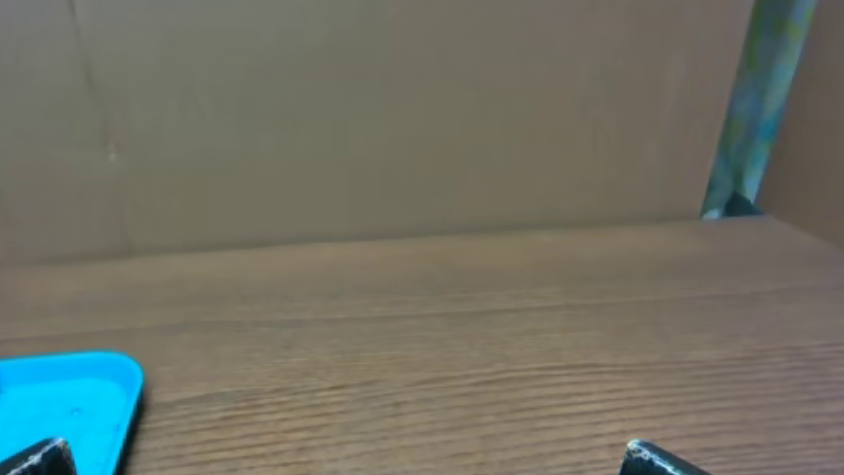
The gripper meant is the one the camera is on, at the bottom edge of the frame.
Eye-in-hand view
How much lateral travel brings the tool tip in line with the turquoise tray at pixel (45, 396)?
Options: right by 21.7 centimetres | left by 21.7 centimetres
left by 21.7 centimetres

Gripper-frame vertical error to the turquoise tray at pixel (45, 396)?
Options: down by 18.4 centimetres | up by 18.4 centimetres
down by 18.4 centimetres

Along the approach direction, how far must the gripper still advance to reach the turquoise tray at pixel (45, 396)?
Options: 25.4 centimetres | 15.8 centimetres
25.4 centimetres

